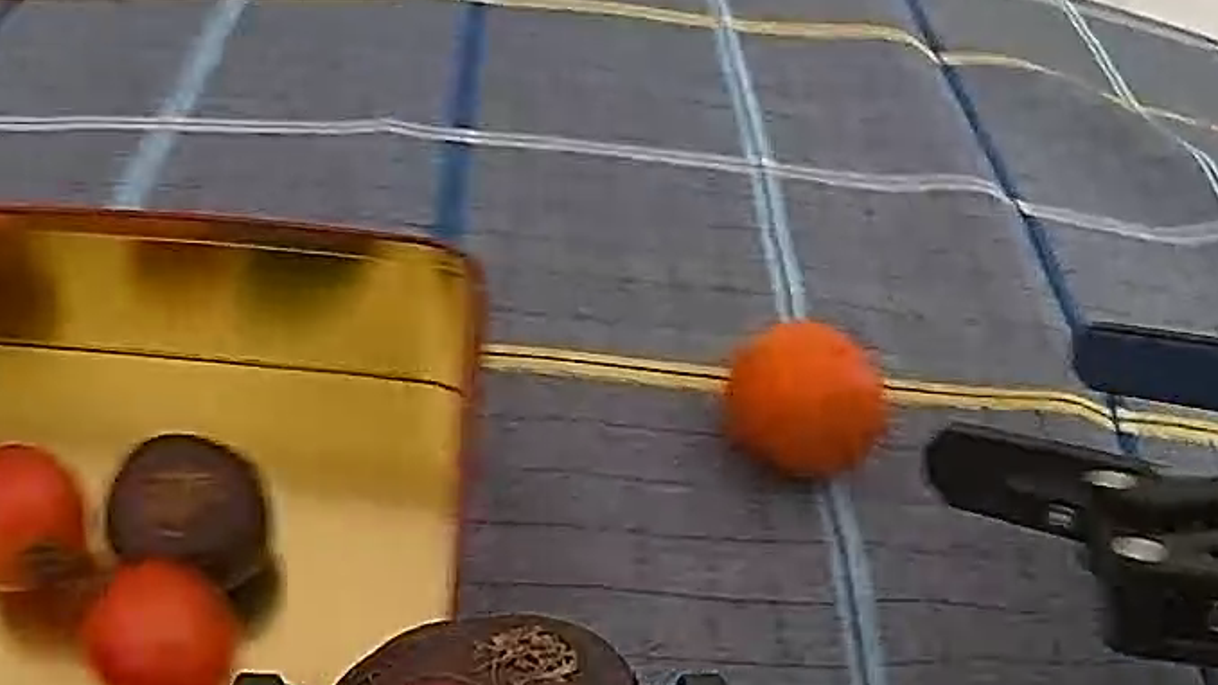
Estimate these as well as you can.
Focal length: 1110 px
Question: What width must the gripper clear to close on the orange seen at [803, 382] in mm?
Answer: Roughly 41 mm

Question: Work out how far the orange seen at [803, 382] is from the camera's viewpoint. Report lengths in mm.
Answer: Roughly 258 mm

